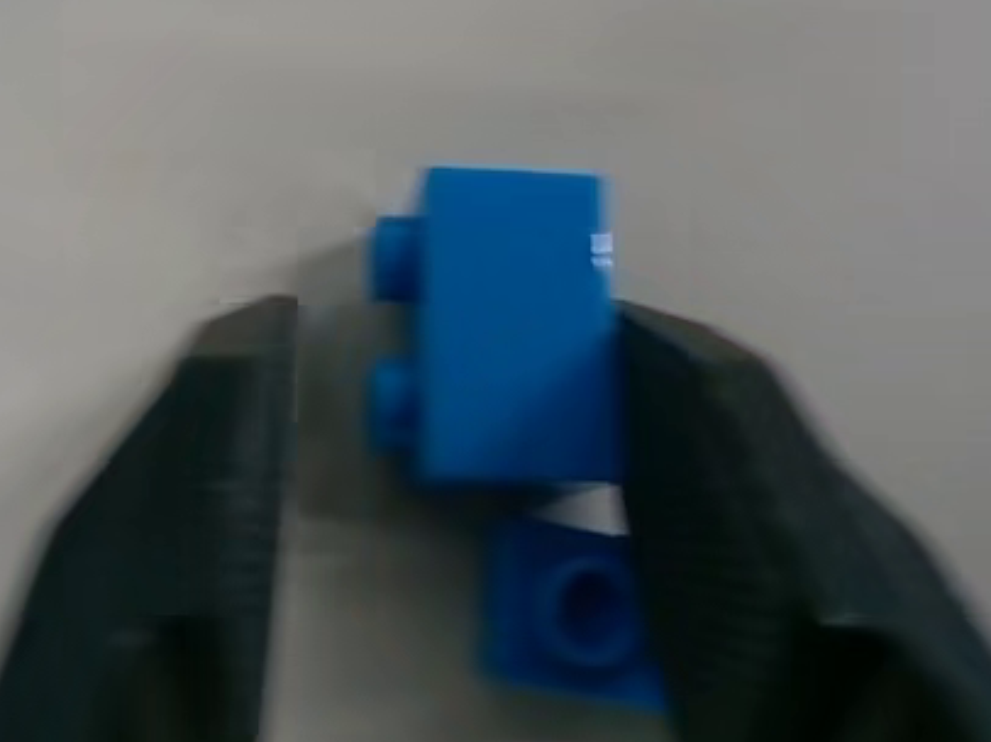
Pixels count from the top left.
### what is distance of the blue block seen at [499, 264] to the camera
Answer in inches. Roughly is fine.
4in

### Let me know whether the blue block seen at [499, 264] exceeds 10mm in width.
yes

